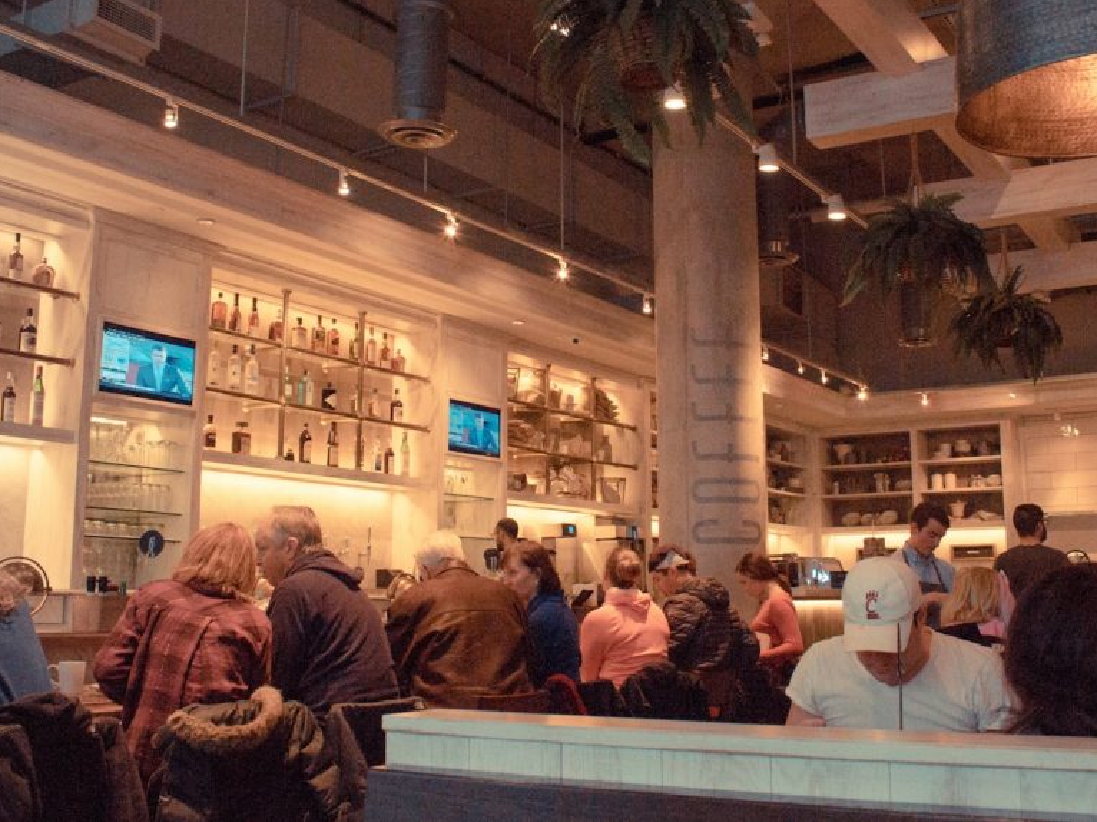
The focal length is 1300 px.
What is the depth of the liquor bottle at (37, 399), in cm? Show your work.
Edge pixels: (40, 364), (36, 426)
True size ≈ 33.7 cm
Apparent size = √((40 - 36)² + (426 - 364)²) = 62 px
Depth = focal length × true size / apparent size = 1300 × 33.7 / 62 = 706.6 cm
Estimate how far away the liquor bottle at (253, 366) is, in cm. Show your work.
Edge pixels: (252, 344), (251, 394)
True size ≈ 31.8 cm
Apparent size = √((252 - 251)² + (394 - 344)²) = 50 px
Depth = focal length × true size / apparent size = 1300 × 31.8 / 50 = 826.8 cm
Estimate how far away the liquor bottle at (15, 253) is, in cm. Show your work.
Edge pixels: (16, 232), (16, 279)
True size ≈ 25.5 cm
Apparent size = 279 - 232 = 47 px
Depth = focal length × true size / apparent size = 1300 × 25.5 / 47 = 705.3 cm
